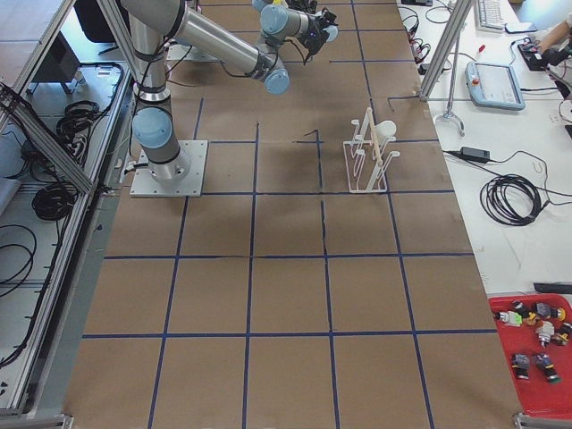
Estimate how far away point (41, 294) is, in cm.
166.7
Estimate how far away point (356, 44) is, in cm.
159.9
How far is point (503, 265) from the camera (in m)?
1.115
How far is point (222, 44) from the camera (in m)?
0.848
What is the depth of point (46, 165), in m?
1.937
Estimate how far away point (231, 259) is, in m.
1.058
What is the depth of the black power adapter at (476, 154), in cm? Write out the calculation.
Physical span: about 11.3 cm
Edge pixels: (461, 152), (490, 157)
Apparent span = sqrt((490 - 461)^2 + (157 - 152)^2) = 29 px
Focal length: about 330 px
Distance = focal length * physical span / apparent span = 330 * 11.3 / 29 = 128.6 cm
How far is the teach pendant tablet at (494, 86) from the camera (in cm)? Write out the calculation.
Physical span: about 23.7 cm
Edge pixels: (467, 83), (520, 88)
Apparent span = sqrt((520 - 467)^2 + (88 - 83)^2) = 53 px
Distance = focal length * physical span / apparent span = 330 * 23.7 / 53 = 147.6 cm
